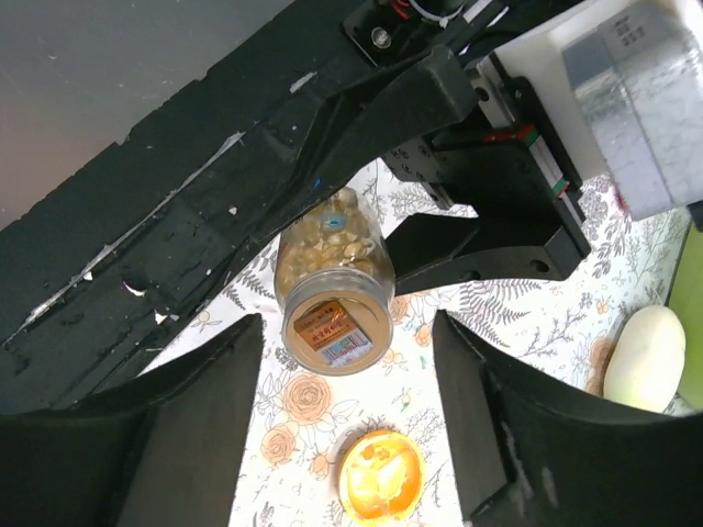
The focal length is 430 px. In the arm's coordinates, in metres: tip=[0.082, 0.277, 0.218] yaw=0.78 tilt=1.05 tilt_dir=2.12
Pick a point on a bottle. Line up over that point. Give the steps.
Bottle: at (335, 275)
Where the gripper would land: (347, 323)
Offset right in the image ≈ -0.004 m
Offset up in the image ≈ 0.016 m
Image right, in the arm's axes = (cos(yaw), sin(yaw)) = (cos(0.78), sin(0.78)) = (0.711, 0.703)
Image up, in the arm's axes = (-sin(yaw), cos(yaw)) = (-0.703, 0.711)
Move = offset right × image right + offset up × image up = -0.004 × (0.711, 0.703) + 0.016 × (-0.703, 0.711) = (-0.014, 0.009) m
New position = tip + move = (0.082, 0.277) + (-0.014, 0.009) = (0.068, 0.286) m
Distance to move = √((-0.014)² + 0.009²) = 0.017 m
Lined up already (within 0.02 m)? 0.017 < 0.02, so yes
